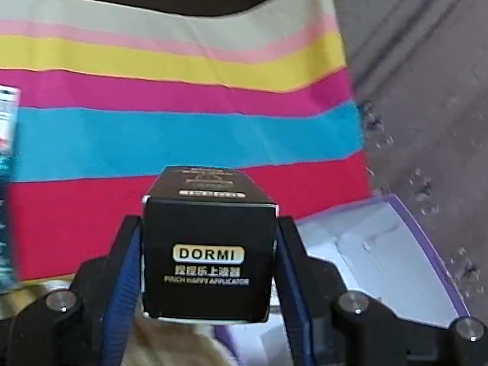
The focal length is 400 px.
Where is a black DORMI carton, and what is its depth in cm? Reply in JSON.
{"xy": [208, 225], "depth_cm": 10.7}
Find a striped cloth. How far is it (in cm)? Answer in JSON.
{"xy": [158, 16], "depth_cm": 46.7}
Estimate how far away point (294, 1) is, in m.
0.513
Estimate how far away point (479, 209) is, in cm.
84.1
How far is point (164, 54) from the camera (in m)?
0.415
